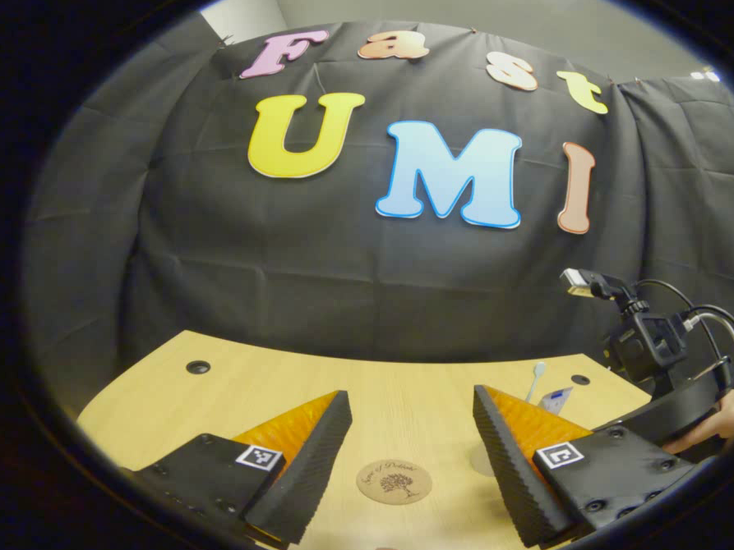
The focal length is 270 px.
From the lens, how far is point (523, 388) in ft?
1.609

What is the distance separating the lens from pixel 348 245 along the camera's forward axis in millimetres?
719

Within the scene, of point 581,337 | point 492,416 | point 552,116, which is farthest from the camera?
point 581,337

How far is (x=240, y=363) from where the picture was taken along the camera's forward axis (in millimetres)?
541

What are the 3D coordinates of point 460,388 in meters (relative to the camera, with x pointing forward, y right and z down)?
(0.513, 0.200, 0.294)

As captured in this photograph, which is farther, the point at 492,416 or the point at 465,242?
the point at 465,242

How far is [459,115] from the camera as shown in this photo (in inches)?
25.01

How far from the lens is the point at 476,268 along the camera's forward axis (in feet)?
2.278

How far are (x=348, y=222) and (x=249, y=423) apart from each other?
1.944 feet

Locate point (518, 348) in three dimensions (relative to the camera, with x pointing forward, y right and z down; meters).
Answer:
(0.726, 0.485, 0.280)

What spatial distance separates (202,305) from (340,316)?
502 mm

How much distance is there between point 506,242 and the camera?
0.673 meters

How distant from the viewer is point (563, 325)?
0.698 meters

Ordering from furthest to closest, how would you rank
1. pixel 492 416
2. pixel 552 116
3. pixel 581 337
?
pixel 581 337
pixel 552 116
pixel 492 416

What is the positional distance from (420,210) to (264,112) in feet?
2.176

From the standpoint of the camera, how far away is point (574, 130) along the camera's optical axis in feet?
1.908

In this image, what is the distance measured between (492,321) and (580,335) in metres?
0.399

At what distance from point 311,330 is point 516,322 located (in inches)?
24.80

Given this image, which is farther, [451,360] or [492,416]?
[451,360]

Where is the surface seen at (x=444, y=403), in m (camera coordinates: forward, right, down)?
(0.452, 0.144, 0.295)

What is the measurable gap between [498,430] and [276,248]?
73.7cm

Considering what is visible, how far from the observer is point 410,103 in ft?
2.118

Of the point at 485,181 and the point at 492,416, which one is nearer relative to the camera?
the point at 492,416
